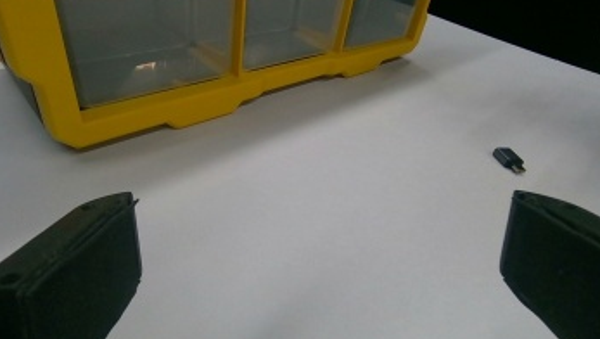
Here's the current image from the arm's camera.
Report the depth difference of the plug @ x=509, y=158 with respect to the spot at pixel x=251, y=172. No need to be exact. Write numbers in words. Six centimetres
Estimate the distance between the camera and the spot at pixel x=396, y=307. No need to be exact. Write numbers in words. Eighteen centimetres
Tell me the distance from the camera to the spot at pixel x=196, y=158. No need to be exact. Write numbers in words. Twenty-five centimetres
How far does the spot at pixel x=83, y=137 lie from the point of view of this shot? No need to be exact. Write numbers in words. Twenty-two centimetres
Which has the larger distance to the camera, the spot at pixel x=215, y=89 or the spot at pixel x=552, y=35? The spot at pixel x=552, y=35
Quick one: depth of the spot at pixel x=324, y=90? No need to be exact. Write numbers in words. Thirty-six centimetres
How far apart, point to point, are the spot at pixel x=396, y=307 and the plug @ x=509, y=158? No need to be exact. Write numbers in words. Eighteen centimetres
